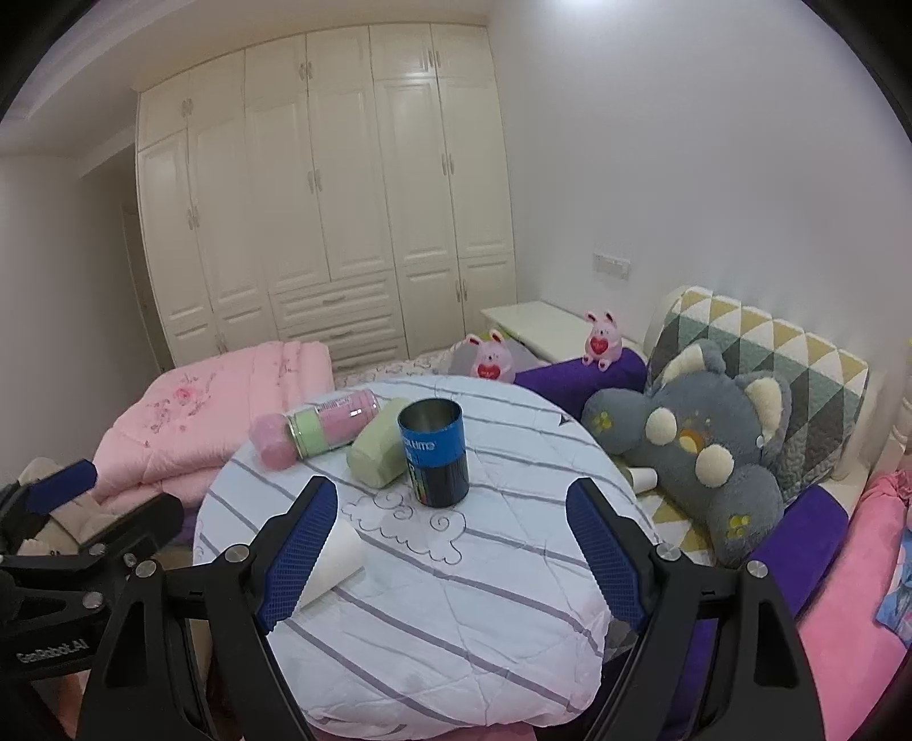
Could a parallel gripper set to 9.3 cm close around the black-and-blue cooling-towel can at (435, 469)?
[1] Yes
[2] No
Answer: [1] Yes
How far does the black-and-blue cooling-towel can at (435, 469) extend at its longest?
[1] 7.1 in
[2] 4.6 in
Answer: [2] 4.6 in
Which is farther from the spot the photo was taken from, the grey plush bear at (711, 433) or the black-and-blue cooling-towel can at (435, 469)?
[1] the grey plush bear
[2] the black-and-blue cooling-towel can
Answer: [1] the grey plush bear
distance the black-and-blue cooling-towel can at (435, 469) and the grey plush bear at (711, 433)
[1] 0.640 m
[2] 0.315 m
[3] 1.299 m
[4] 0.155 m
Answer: [1] 0.640 m
